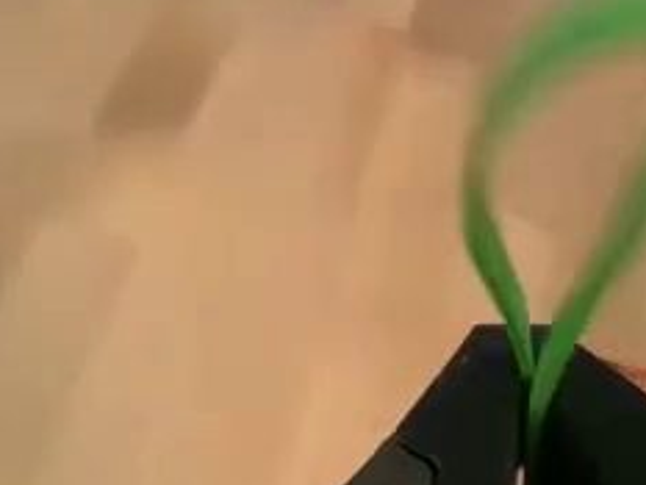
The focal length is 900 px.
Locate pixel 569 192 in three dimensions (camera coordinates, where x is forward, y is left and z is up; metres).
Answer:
(0.439, -0.124, 0.025)

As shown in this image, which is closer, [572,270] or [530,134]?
[572,270]

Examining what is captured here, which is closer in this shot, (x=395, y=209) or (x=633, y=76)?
(x=395, y=209)

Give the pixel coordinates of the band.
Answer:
(619,148)

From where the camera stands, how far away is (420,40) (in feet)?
1.65

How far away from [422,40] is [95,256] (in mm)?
217

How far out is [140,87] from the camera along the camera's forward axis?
47.6 centimetres

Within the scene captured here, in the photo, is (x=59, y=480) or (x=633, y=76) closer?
(x=59, y=480)

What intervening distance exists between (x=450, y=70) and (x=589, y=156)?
9.1cm

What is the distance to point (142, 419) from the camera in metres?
0.37

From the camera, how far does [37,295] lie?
1.321ft

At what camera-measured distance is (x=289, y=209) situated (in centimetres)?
43.2

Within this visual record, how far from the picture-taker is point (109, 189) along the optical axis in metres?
0.44

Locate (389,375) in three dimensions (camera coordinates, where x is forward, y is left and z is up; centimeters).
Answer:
(38.0, -2.9, -5.6)

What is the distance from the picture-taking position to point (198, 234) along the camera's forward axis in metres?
0.42

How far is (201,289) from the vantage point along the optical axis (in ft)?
1.33

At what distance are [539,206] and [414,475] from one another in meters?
0.38

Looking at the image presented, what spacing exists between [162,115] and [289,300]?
130 millimetres
